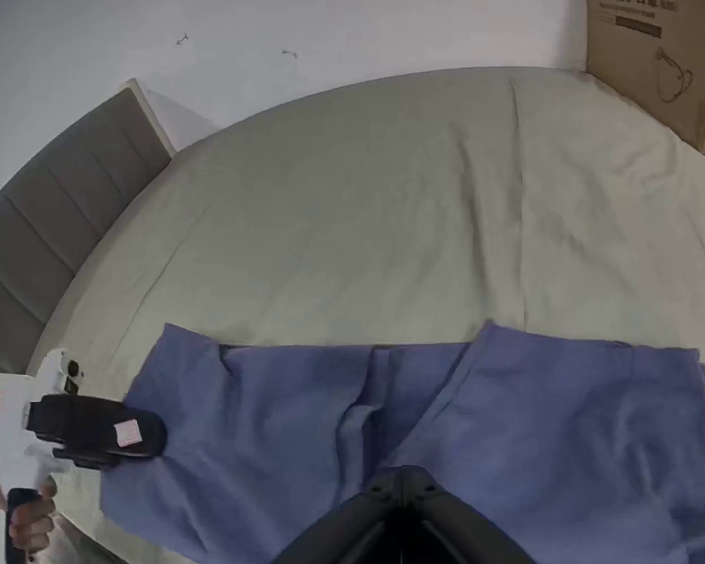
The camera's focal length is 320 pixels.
the surface at (364, 217) distance from lens (centimetres) = 35.6
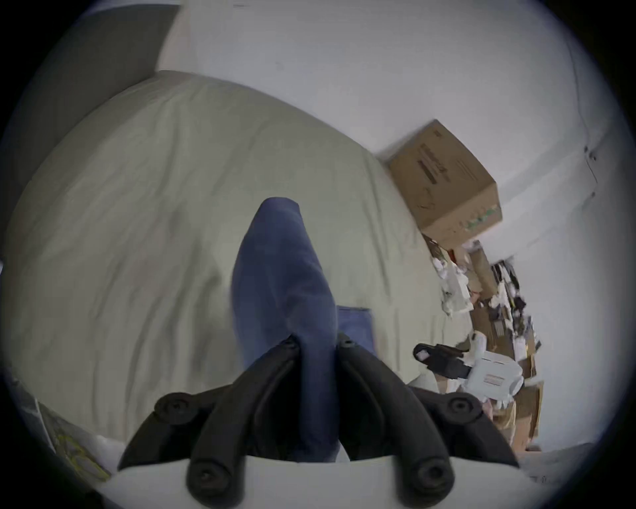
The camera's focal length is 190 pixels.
the surface at (215, 256) distance from lens (centimetres) = 27.1
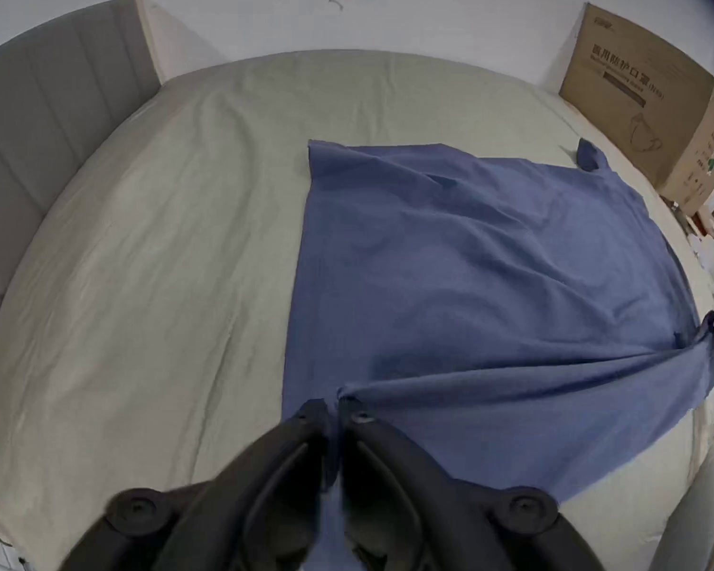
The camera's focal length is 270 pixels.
the surface at (332, 327) distance from lens (centimetres) = 17.4
